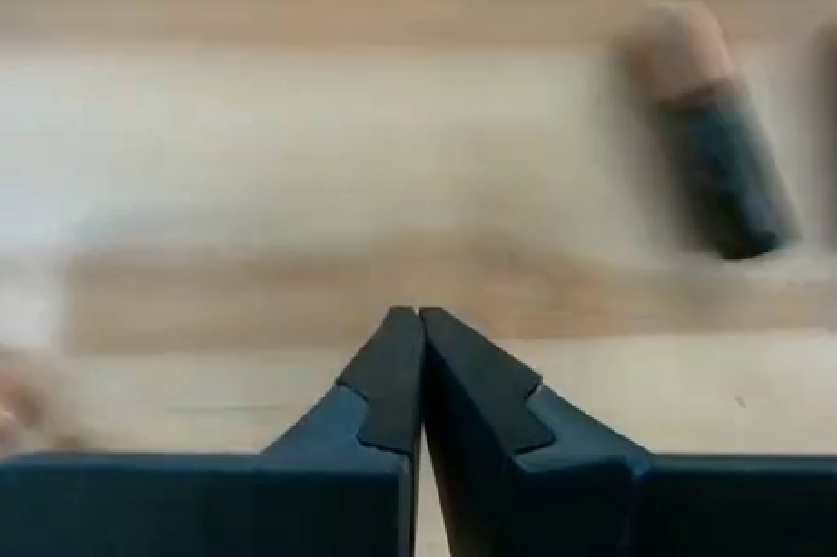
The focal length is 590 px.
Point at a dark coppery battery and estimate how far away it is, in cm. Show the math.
Position in the image: (685, 73)
Opposite edges: (661, 8), (754, 256)
Span in pixels = √((754 - 661)² + (256 - 8)²) = 265 px
Real span ≈ 5.7 cm
Distance = focal length × real span / span in pixels = 590 × 5.7 / 265 = 12.7 cm
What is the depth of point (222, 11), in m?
0.114
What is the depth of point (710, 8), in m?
0.123
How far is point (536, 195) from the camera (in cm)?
12.1
